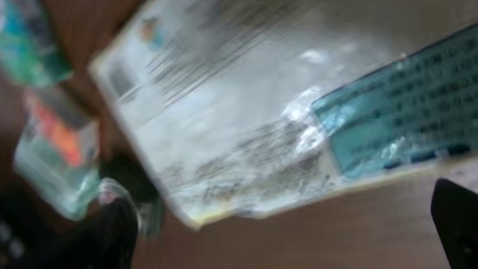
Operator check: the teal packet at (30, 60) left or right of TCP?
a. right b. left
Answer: b
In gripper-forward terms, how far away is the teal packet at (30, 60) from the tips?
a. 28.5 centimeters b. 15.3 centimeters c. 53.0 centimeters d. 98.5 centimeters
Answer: b
